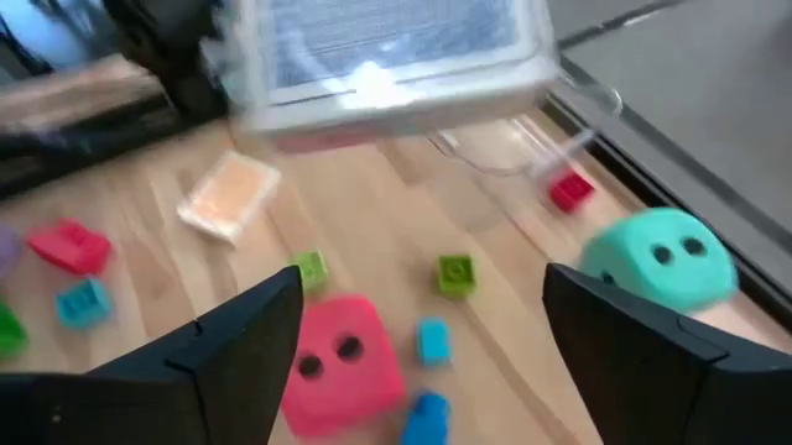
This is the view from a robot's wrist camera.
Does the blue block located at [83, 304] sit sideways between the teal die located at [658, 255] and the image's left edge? Yes.
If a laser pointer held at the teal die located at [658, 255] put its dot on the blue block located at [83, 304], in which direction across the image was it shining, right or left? Left.
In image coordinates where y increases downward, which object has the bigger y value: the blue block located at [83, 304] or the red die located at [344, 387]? The red die.
